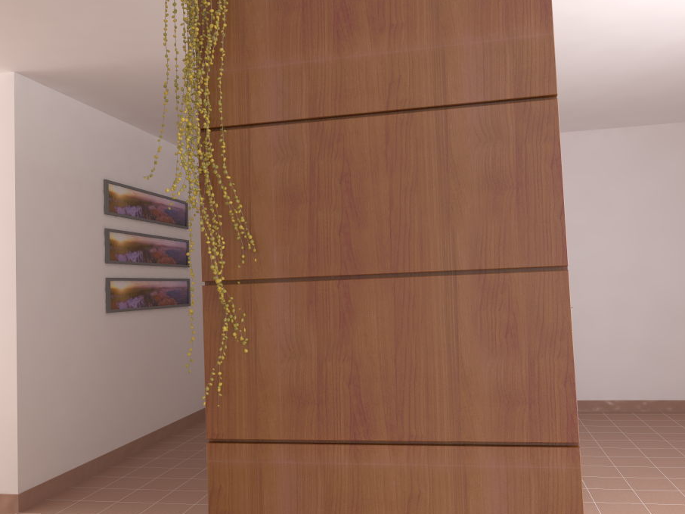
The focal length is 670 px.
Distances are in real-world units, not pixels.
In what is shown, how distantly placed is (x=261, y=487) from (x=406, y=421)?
15.8 inches

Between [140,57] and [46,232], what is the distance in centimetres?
124

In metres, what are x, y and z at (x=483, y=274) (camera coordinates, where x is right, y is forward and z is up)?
(0.33, 1.59, -0.04)

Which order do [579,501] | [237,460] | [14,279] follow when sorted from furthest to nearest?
[14,279] → [237,460] → [579,501]

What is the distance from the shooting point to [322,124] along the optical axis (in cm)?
168

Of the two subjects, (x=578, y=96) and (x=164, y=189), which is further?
(x=164, y=189)

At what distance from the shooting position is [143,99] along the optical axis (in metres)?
4.49

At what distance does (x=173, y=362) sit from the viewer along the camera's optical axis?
5.70 meters

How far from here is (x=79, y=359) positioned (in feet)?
14.2

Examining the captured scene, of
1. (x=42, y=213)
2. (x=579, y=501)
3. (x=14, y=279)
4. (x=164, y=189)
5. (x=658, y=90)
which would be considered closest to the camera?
(x=579, y=501)

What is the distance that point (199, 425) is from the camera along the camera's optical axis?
5994mm

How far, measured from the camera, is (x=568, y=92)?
15.8ft

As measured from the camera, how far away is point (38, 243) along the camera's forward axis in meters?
3.98

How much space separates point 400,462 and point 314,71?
98 centimetres

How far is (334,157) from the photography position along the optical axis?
5.48 ft

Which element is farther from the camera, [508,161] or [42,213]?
[42,213]

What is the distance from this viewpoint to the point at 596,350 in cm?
599

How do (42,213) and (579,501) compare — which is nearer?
(579,501)

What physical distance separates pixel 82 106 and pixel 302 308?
3.49m

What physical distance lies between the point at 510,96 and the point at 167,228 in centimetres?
453

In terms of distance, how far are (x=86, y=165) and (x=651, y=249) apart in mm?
4700

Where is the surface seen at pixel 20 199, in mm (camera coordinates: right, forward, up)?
(-1867, 3838, 333)

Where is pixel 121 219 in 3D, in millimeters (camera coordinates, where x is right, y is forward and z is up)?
(-1647, 4949, 276)
